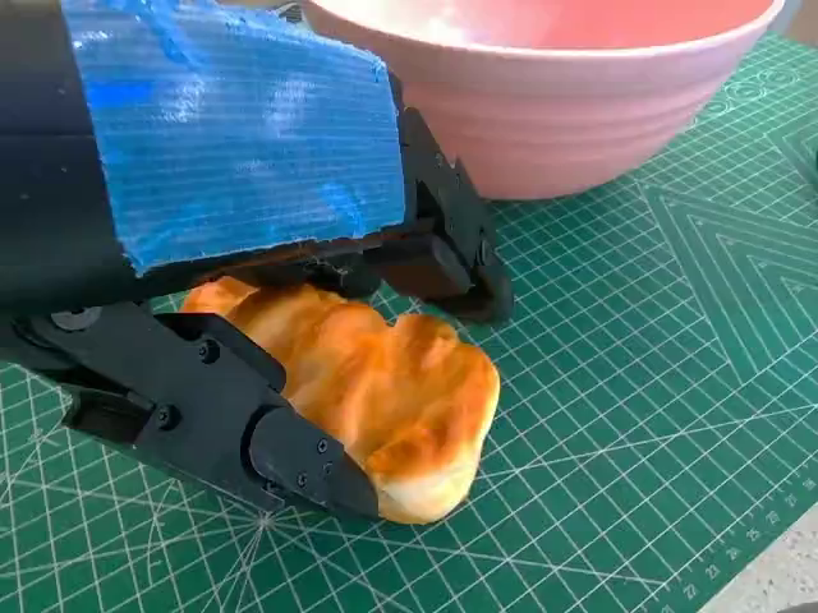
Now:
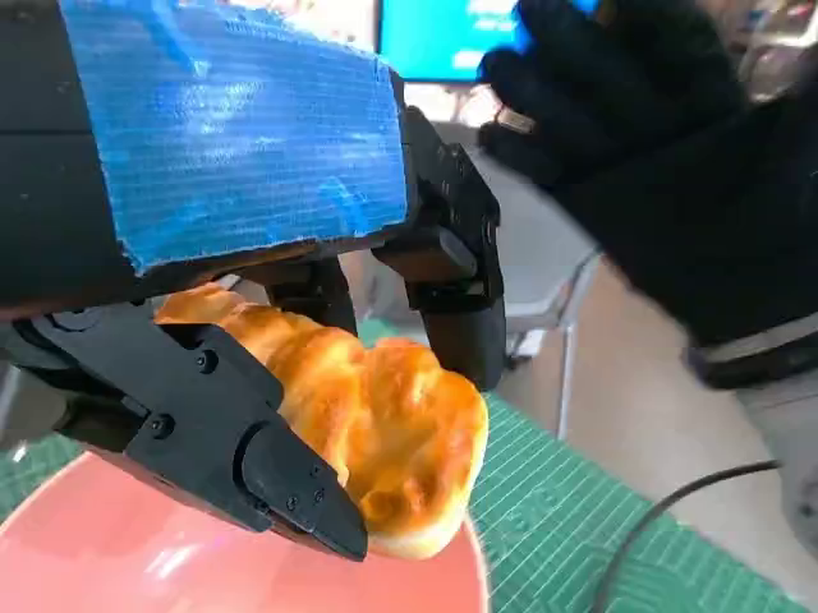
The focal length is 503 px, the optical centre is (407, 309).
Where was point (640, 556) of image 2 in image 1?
out of view
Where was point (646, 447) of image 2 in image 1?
out of view
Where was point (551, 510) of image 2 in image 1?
[787, 84]
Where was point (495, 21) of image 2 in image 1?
out of view
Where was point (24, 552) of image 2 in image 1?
out of view
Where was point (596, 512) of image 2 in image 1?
out of view
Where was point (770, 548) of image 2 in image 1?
out of view
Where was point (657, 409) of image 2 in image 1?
out of view
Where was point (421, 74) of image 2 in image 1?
out of view
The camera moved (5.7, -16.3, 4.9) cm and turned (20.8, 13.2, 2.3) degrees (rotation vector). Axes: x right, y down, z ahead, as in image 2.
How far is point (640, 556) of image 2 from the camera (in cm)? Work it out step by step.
In image 1: out of view, so can't triangulate
Estimated depth ≈ 32.4 cm
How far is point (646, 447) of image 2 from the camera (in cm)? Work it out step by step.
In image 1: out of view, so can't triangulate
Estimated depth ≈ 148.0 cm
